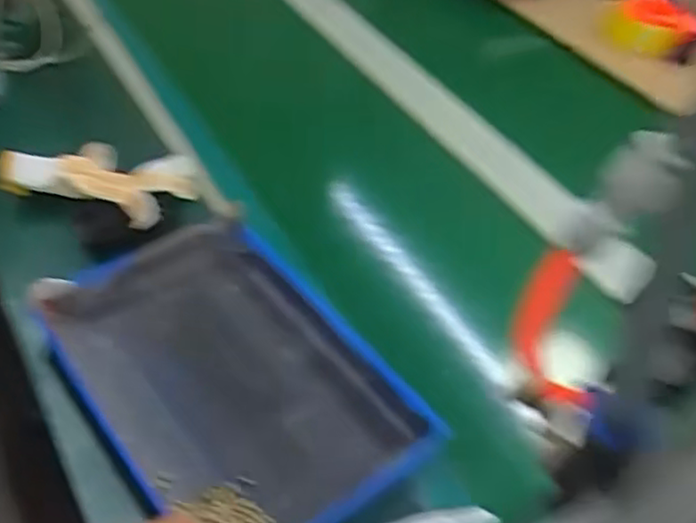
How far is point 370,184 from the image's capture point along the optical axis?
162.0cm

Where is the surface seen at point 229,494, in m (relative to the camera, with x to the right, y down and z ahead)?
(-0.096, 0.188, 0.560)

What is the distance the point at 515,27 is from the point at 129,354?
1.056 metres

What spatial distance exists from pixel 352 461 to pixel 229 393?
0.129 m

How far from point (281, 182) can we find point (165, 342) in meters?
1.208

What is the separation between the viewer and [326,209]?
6.062ft

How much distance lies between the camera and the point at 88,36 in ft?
3.322

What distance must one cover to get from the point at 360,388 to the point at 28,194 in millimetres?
430

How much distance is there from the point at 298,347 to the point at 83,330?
0.204m

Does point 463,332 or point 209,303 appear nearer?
point 209,303

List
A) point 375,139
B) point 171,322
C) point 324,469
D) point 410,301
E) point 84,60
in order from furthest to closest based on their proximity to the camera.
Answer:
point 410,301, point 375,139, point 84,60, point 171,322, point 324,469

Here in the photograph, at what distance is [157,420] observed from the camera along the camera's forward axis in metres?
0.622

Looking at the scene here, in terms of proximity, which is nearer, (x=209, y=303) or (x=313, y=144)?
(x=209, y=303)

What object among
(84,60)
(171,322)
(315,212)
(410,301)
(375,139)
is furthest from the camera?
(315,212)

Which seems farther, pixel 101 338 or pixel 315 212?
pixel 315 212

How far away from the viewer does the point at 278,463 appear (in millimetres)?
609

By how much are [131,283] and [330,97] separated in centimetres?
87.8

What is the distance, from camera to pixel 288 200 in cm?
183.8

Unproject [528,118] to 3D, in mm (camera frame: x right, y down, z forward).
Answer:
(383, -309, 1598)

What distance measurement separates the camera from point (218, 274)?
704 mm

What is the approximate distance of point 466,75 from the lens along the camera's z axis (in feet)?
5.128

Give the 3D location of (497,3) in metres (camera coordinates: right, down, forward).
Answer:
(0.271, -0.479, 1.369)

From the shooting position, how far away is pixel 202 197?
797mm
